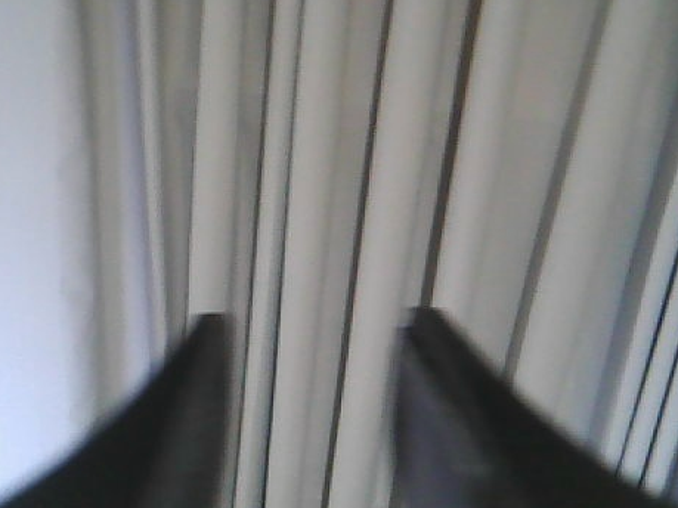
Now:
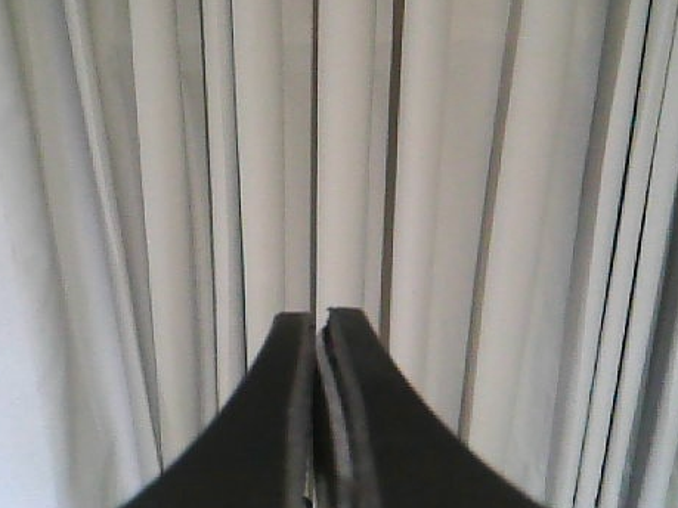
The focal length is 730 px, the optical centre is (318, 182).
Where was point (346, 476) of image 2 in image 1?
on the gripper
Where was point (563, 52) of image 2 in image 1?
[621, 148]
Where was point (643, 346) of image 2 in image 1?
[667, 448]
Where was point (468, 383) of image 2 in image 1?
hidden
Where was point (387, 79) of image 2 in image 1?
[441, 150]
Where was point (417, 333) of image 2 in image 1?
hidden
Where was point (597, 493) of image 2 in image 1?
out of view
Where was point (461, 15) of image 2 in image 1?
[522, 99]
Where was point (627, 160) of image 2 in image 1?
[673, 262]
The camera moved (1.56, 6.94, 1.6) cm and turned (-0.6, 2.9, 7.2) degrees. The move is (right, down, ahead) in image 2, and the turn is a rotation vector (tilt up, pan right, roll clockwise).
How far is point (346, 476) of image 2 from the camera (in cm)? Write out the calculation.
In image 1: it moves with the camera, so can't triangulate
Depth by eye ≈ 8.0 cm
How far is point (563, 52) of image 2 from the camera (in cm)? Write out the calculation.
In image 1: (621, 148)
Lens distortion: small
Without the rotation = (621, 148) rotated by (0.6, -2.9, -7.2) degrees = (572, 106)
Disparity in y = 106 − 52 = 54 px
Pixels from centre = 106 − 182 = -76 px
Depth = (focal length × move down − pixels from centre × move ahead) / disparity = (730 × 6.94 − (-76) × 1.6) / 54 = (5066.2 − (-121.6)) / 54 = 5187.8 / 54 = 96.1 cm
